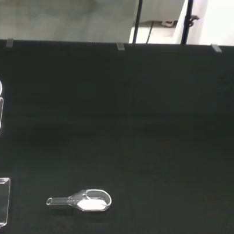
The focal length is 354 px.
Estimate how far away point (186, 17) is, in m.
1.294
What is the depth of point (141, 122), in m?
0.764
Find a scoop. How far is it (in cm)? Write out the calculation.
Position in the image: (83, 201)
Edge pixels: (46, 200), (111, 200)
Size in pixels = 111 - 46 = 65 px
Actual size ≈ 10.8 cm
Depth = focal length * actual size / size in pixels = 354 * 10.8 / 65 = 58.8 cm
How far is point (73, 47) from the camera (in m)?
0.986
